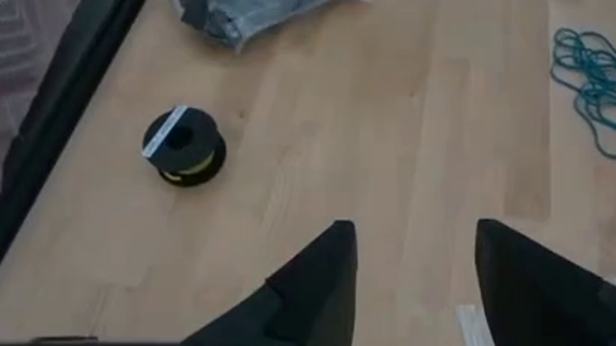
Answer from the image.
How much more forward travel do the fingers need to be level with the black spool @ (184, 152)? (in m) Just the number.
0.312
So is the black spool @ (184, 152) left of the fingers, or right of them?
left
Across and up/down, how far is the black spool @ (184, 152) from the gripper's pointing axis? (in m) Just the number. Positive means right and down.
-0.183, 0.091
